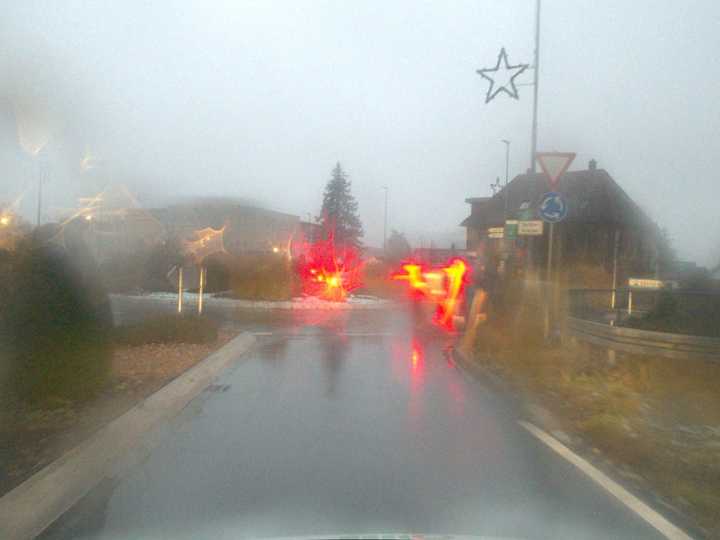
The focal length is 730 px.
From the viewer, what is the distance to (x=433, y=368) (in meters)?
21.1

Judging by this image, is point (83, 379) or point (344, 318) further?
point (344, 318)

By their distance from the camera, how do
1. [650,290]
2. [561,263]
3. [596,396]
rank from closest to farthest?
[596,396] < [650,290] < [561,263]

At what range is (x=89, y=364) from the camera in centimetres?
695

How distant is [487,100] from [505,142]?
2777 millimetres

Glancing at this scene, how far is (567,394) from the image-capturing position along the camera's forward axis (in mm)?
8586

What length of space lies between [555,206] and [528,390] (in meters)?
6.61

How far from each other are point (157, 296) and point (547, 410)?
18544mm

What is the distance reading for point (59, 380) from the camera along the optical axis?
6.86 m

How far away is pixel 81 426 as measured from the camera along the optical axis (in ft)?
20.3

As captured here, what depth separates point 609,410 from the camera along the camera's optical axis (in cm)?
790

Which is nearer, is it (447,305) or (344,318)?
(447,305)

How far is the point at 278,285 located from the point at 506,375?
1532cm

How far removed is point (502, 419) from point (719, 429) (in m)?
2.30

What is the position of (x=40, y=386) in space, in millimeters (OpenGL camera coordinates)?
(-3003, -1044, -6826)

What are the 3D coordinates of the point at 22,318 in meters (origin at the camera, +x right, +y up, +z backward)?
(-3.13, -0.43, -6.73)

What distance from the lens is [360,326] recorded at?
1206 inches

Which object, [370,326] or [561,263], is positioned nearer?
[370,326]

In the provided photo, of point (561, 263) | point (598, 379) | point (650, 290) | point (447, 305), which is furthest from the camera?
point (561, 263)

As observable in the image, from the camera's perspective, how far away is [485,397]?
8.93 metres

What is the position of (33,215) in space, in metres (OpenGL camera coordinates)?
(-3.15, 0.50, -6.99)

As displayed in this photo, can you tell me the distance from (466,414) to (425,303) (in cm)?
1352

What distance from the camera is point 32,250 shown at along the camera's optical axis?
698 centimetres
